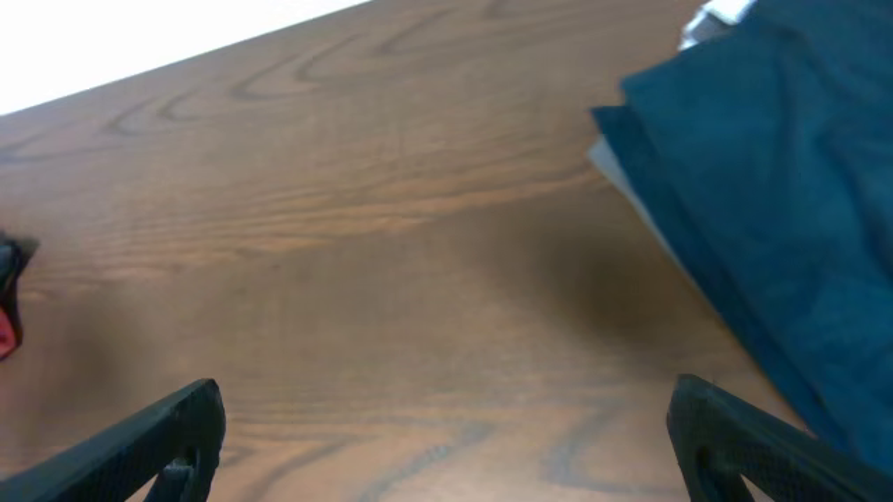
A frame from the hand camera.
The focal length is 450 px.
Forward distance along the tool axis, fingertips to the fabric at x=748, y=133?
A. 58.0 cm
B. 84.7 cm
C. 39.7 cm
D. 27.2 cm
D.
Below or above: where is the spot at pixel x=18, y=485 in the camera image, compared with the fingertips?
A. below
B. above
A.
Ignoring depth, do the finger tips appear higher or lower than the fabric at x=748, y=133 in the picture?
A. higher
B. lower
B.
